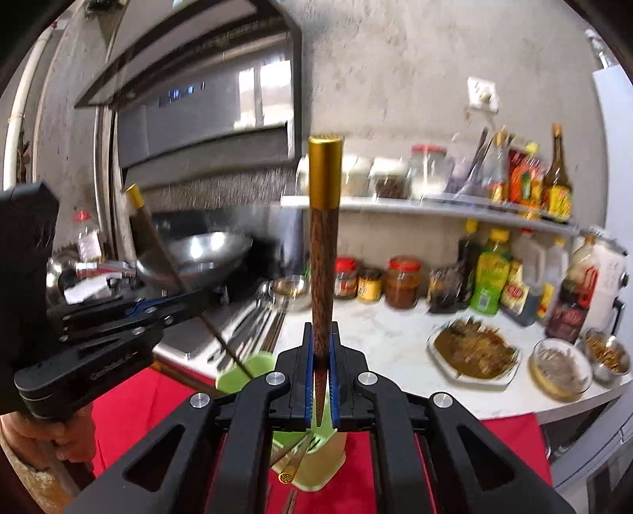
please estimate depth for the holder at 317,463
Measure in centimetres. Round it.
19cm
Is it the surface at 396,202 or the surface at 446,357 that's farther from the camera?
the surface at 396,202
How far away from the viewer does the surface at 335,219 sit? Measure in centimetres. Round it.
6cm
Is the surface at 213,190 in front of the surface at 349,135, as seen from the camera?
no
